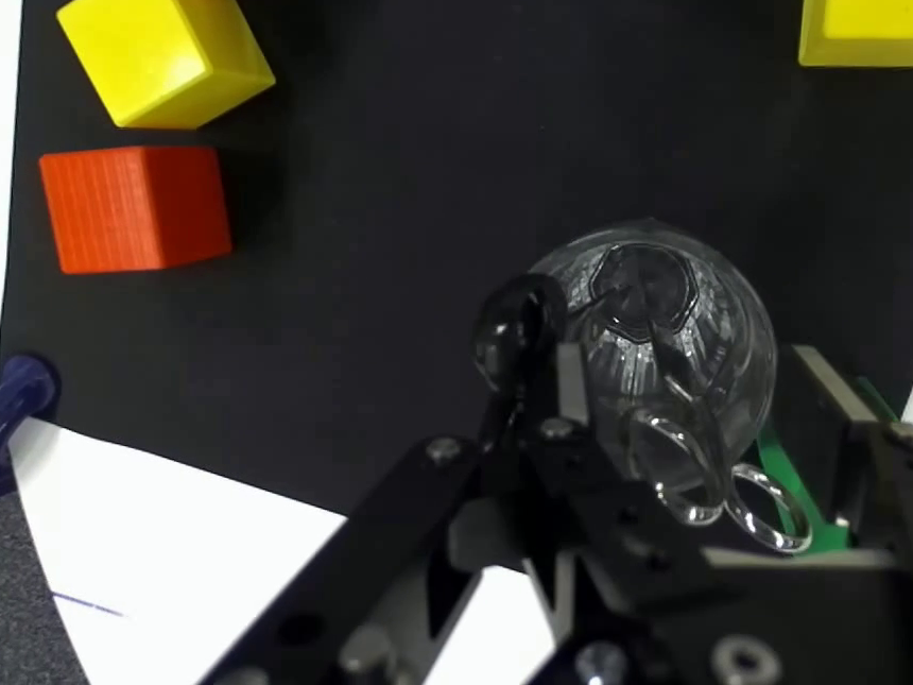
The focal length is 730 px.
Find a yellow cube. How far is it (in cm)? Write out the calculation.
Position in the image: (154, 24)
Edges: (92, 82), (237, 6)
Span in the image = √((237 − 92)² + (82 − 6)²) = 164 px
Actual span ≈ 6.7 cm
Distance = focal length × actual span ÷ span in the image = 730 × 6.7 ÷ 164 = 29.8 cm
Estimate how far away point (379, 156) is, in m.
0.327
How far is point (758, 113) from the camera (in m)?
0.296
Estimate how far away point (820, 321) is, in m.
0.309
